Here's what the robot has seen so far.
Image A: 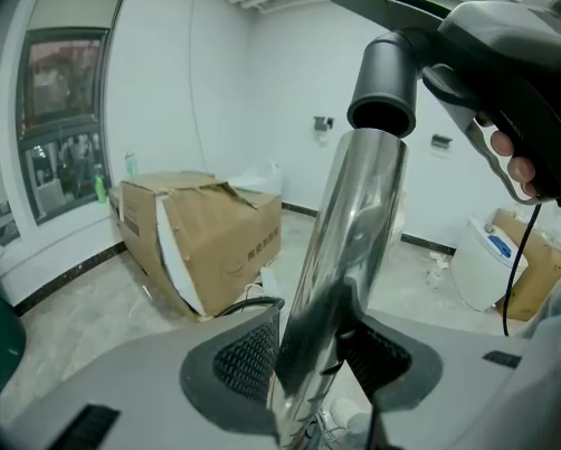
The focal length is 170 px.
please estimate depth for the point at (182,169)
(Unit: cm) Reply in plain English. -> Its depth is about 154.1 centimeters.
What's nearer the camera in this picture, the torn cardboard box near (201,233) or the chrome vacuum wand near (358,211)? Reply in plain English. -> The chrome vacuum wand is the nearer one.
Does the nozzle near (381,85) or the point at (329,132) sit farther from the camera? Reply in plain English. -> It's the point at (329,132).
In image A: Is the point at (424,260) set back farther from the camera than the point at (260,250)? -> Yep
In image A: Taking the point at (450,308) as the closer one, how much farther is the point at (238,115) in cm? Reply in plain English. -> The gap is 108.2 centimeters.
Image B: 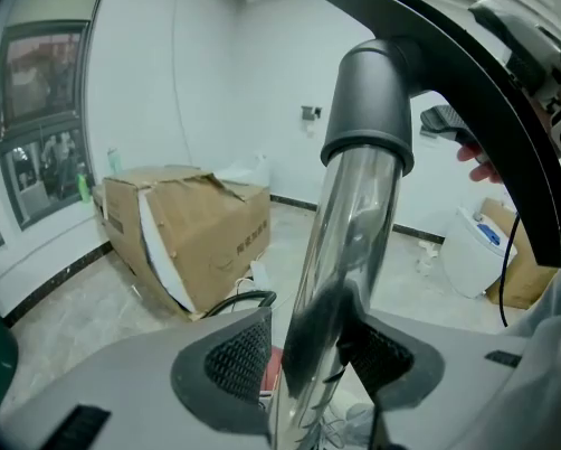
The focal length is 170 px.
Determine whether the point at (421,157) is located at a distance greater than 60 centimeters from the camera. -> Yep
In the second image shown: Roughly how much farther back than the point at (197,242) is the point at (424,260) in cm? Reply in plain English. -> Close to 46.3 centimeters.
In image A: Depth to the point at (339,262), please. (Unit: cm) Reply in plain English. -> It's about 6.8 centimeters away.
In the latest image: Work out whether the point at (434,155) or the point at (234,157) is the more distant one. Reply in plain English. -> The point at (234,157) is the farther one.
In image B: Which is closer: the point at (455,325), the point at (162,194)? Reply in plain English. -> It's the point at (162,194).
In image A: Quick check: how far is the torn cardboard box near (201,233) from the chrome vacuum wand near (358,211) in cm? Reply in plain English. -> They're about 66.1 centimeters apart.
